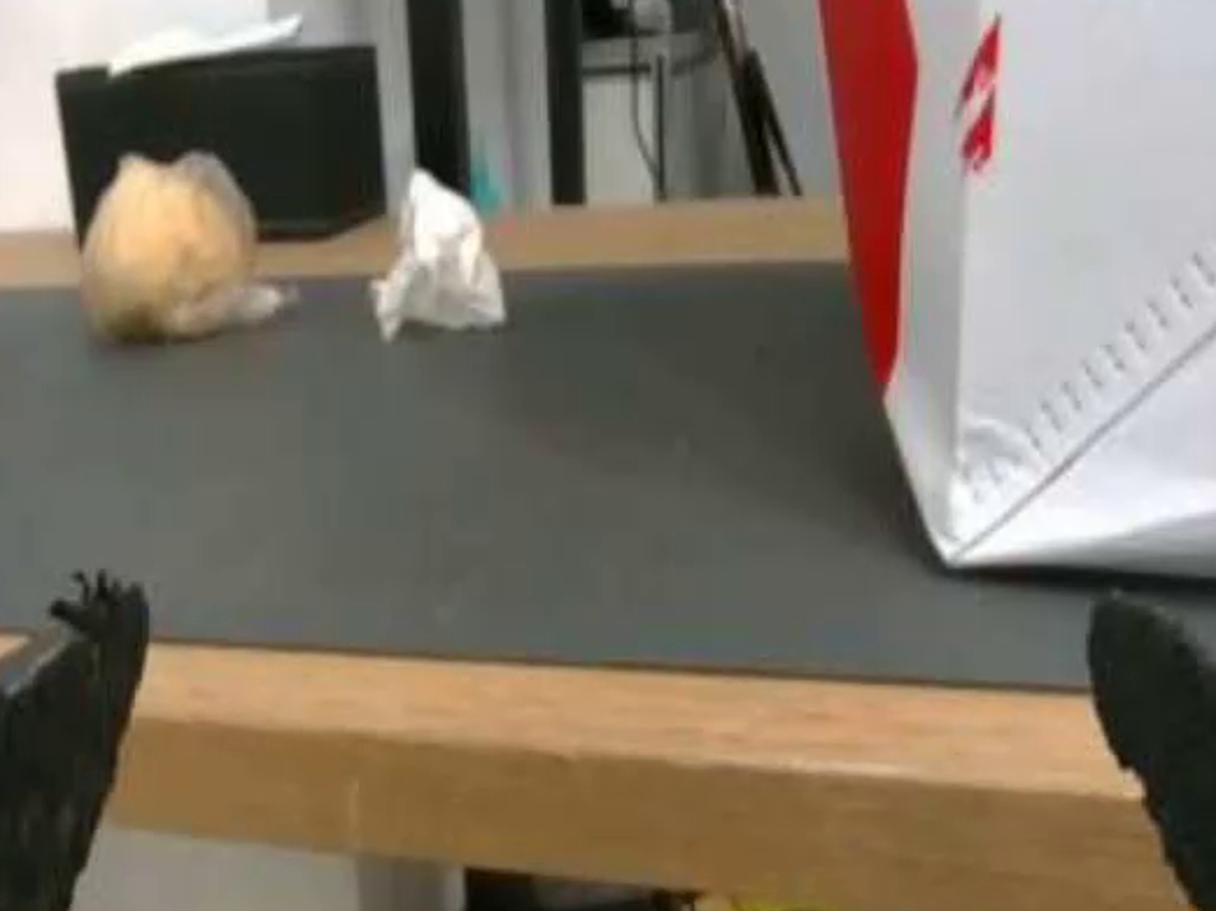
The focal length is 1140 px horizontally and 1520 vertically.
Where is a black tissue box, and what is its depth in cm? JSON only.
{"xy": [290, 115], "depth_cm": 77.7}
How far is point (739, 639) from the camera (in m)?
0.250
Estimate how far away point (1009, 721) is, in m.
0.217
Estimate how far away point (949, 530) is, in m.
0.259
